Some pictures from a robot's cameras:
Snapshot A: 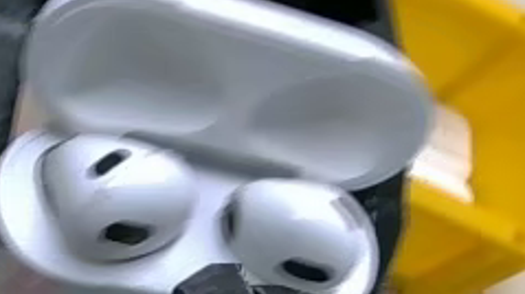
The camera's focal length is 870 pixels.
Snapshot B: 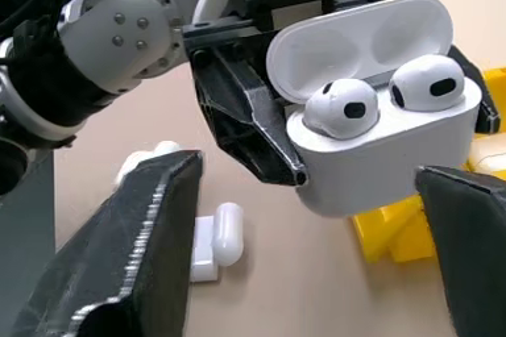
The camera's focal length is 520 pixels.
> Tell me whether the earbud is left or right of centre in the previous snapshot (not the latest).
left
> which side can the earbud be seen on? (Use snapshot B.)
right
